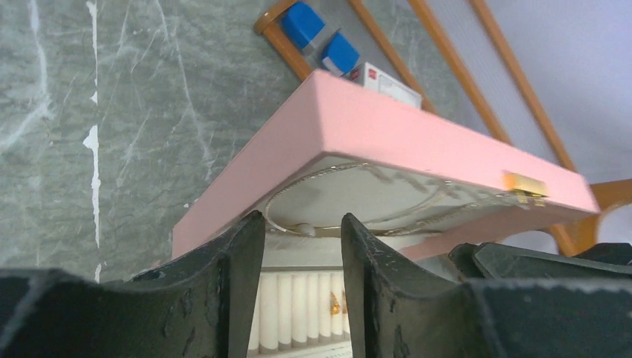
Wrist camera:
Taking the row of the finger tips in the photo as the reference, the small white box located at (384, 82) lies above it.
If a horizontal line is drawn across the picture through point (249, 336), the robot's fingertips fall above it.
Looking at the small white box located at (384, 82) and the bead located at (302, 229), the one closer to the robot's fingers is the bead.
